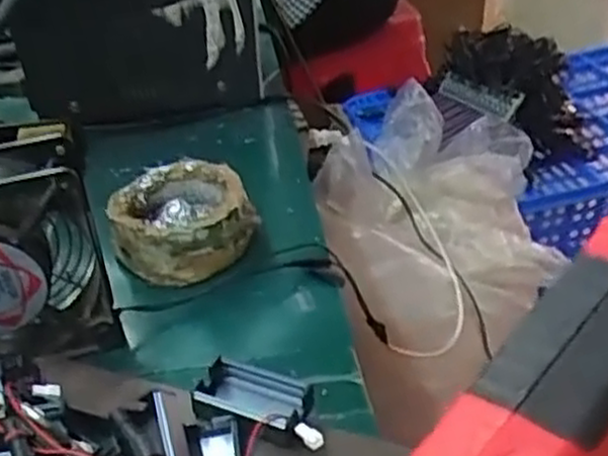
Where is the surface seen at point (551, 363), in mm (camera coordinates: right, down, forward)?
(49, 27, 161)

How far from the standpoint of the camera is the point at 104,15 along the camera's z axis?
562 millimetres

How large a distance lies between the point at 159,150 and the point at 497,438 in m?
0.493

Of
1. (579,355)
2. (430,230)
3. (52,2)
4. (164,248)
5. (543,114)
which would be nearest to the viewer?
(579,355)

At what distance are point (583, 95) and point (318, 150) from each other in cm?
73.8

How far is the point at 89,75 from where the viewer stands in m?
0.594

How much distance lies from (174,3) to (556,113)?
71.4 centimetres

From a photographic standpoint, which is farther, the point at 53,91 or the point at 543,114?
the point at 543,114

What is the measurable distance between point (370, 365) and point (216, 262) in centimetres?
29.3

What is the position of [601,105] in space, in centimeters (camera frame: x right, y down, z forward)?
(47.3, -19.4, 132.2)

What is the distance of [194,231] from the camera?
0.458 m

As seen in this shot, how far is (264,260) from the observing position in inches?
18.61

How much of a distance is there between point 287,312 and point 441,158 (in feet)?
1.698

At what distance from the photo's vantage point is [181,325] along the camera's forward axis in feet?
1.473

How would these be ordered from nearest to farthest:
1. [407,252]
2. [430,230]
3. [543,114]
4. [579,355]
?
[579,355] < [407,252] < [430,230] < [543,114]

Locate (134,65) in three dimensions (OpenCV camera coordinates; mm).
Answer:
(-131, -126, 602)

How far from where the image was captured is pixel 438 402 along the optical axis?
77.6 cm

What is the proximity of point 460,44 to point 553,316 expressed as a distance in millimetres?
1057

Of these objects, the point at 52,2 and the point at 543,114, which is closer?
the point at 52,2

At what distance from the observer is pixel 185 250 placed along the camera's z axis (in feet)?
1.512

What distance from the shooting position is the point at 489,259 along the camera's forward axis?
2.674 feet

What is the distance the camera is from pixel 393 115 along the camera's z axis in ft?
2.971

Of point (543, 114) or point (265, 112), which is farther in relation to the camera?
point (543, 114)
